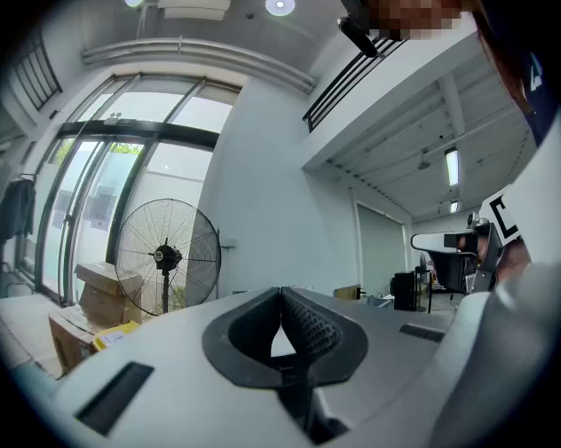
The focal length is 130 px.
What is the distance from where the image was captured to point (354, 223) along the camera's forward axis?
2.369m

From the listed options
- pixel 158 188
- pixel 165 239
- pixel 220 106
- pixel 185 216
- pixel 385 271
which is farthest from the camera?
pixel 385 271

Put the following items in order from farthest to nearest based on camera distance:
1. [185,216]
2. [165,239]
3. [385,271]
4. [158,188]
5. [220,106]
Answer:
[385,271]
[220,106]
[158,188]
[185,216]
[165,239]

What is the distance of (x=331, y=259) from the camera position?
1888mm

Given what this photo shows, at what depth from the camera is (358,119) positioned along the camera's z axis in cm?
106.8

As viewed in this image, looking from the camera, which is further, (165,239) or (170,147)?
(170,147)

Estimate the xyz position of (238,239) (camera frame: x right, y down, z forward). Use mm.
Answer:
(-427, 163, 1320)

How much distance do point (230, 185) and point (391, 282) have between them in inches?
181.73

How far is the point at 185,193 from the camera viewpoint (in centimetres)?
145.3

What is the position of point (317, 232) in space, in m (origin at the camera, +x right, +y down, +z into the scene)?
(0.517, 0.125, 1.848)

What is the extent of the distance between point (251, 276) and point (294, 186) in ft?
4.140

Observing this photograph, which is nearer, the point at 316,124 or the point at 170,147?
the point at 170,147

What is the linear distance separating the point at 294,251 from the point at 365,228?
6.832 ft

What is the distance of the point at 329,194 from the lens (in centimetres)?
215.6

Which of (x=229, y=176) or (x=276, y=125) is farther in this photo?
(x=276, y=125)

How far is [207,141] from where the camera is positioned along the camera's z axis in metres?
1.612

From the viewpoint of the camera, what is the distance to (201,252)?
1091 mm

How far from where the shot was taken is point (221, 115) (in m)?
1.882

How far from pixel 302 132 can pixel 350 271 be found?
2631 millimetres

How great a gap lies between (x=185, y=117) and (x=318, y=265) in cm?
312.7

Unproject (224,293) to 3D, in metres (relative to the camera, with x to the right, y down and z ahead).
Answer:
(-0.533, 0.661, 1.143)

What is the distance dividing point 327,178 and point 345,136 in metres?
0.945

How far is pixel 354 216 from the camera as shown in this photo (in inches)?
94.31
